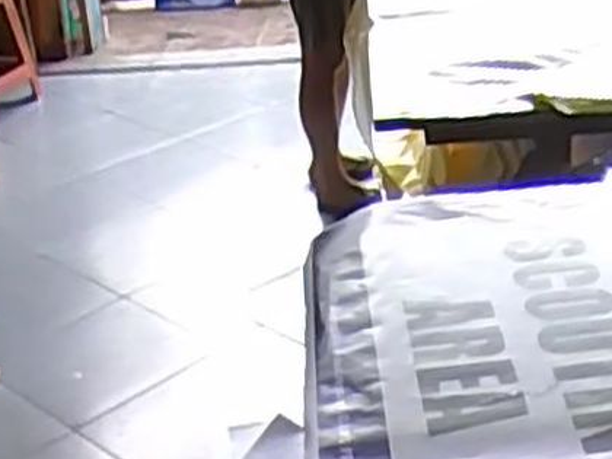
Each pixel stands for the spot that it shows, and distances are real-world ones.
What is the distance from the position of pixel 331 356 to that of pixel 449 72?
25.95 inches

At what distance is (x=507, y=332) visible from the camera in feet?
2.94

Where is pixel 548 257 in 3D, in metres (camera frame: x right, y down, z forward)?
(0.224, 0.026, 0.994)

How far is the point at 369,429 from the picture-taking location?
81.6 centimetres

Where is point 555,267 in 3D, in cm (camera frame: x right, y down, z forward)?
(22.8, 3.5, 98.0)

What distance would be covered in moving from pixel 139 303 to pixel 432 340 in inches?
78.53

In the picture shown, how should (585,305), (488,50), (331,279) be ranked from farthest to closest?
1. (488,50)
2. (331,279)
3. (585,305)

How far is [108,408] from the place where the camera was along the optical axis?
244.0 cm

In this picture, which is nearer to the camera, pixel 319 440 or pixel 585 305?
pixel 319 440

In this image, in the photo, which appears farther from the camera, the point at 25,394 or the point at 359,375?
the point at 25,394

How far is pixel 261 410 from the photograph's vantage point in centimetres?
235.0

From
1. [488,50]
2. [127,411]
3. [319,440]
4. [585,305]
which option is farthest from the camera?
[127,411]

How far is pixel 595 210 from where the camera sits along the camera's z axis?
1.06 metres

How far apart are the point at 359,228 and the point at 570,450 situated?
385mm

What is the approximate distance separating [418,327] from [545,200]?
10.42 inches

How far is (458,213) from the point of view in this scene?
3.555ft

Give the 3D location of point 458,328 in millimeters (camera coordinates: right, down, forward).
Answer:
(130, 85, 928)

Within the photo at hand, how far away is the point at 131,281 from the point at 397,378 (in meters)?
2.09

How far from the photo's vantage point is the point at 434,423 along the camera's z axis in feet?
2.65

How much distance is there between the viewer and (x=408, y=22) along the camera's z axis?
66.20 inches

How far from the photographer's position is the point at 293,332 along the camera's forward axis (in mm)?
2512

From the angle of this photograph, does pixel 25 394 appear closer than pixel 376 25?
No

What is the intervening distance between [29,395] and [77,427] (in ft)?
0.48
